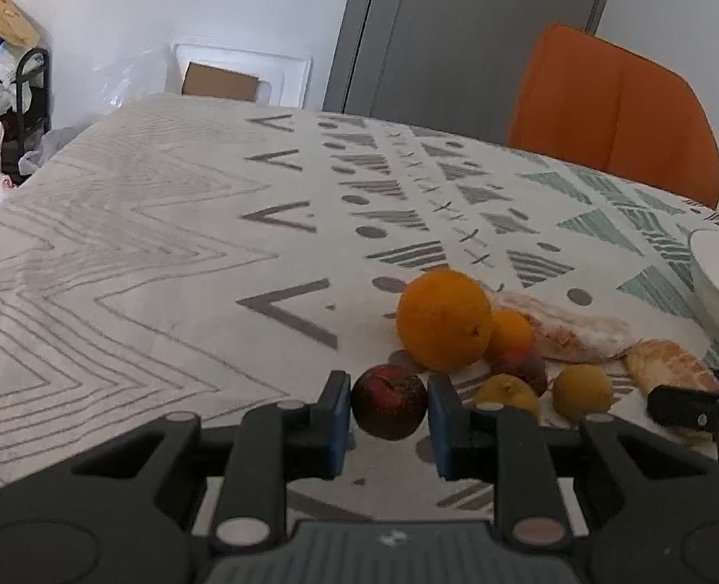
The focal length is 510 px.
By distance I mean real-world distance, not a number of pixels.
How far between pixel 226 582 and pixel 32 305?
0.606ft

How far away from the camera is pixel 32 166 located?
1296 mm

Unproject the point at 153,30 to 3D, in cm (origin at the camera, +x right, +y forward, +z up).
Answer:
(-68.6, 138.5, 83.1)

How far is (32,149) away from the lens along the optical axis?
1399 mm

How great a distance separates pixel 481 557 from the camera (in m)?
0.055

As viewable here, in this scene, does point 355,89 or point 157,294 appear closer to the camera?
point 157,294

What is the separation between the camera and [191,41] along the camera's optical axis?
142.7cm

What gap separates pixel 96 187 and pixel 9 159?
1490 millimetres

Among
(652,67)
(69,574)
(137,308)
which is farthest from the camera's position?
(652,67)

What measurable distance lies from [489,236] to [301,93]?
55.69 inches

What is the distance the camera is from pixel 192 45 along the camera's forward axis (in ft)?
4.699

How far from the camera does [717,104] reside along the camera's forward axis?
995 mm

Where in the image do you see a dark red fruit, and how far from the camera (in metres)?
(389,400), 0.134 metres

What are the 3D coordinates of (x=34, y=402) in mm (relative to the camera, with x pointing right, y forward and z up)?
(-116, 151, -41)

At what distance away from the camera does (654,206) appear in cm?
48.5

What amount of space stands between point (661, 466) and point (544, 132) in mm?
705

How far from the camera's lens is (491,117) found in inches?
66.15

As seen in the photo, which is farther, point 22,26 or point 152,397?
point 22,26
